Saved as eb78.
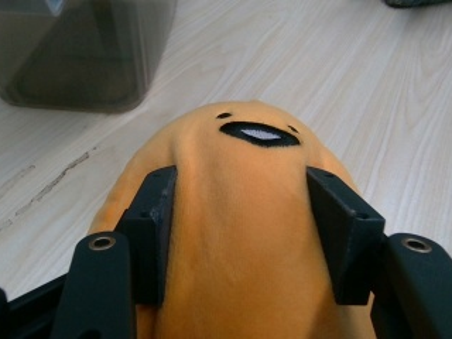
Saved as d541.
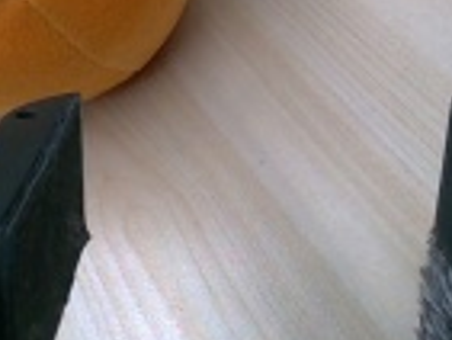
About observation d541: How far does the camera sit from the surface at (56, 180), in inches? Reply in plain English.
Depth: 3.6 inches.
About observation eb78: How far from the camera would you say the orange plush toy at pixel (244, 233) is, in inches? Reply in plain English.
Maybe 3.4 inches.
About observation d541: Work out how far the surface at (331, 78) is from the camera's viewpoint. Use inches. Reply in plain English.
Depth: 8.0 inches.
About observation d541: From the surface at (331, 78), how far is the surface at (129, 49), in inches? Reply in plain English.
approx 2.3 inches
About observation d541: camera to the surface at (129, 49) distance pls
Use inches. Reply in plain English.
Its depth is about 7.4 inches.
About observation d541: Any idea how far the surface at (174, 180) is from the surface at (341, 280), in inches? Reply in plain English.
Just about 2.2 inches.
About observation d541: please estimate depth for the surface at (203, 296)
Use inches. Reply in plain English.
7.3 inches.
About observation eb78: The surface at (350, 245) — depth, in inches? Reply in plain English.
Close to 3.0 inches.
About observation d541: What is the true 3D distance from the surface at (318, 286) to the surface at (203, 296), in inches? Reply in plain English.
Estimated: 1.2 inches.
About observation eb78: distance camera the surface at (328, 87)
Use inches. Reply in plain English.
About 10.9 inches from the camera.
